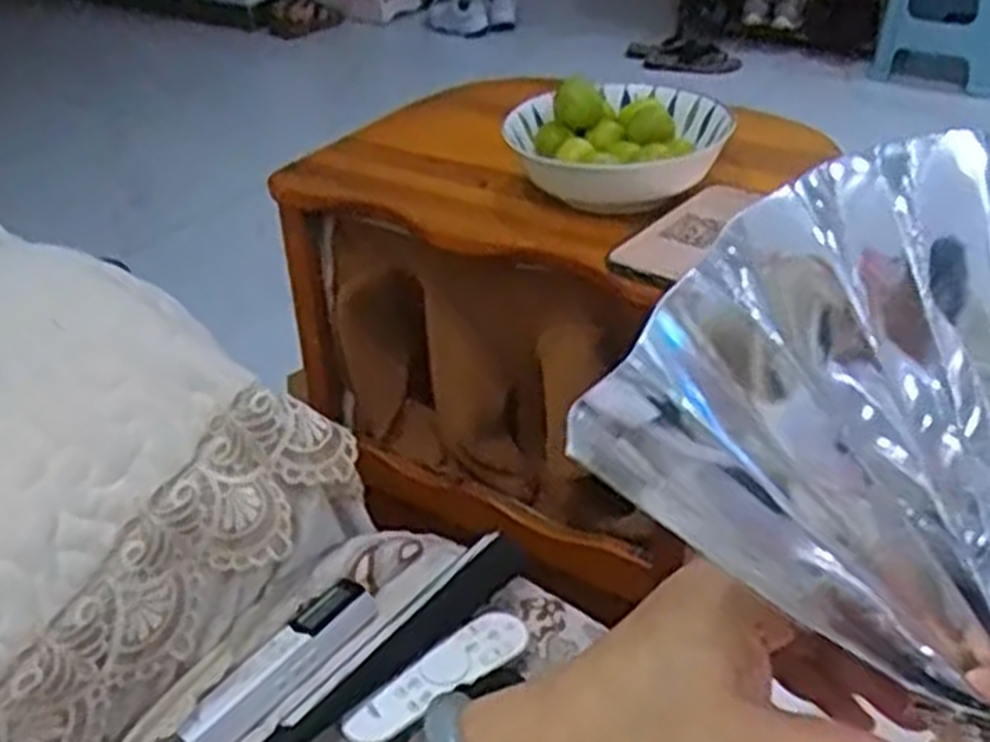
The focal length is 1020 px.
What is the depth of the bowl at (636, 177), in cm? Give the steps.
Edge pixels: (501, 128), (735, 128)
True size ≈ 19.1 cm
Size in the image = 735 - 501 = 234 px
Distance = focal length × true size / size in the image = 1020 × 19.1 / 234 = 83.3 cm
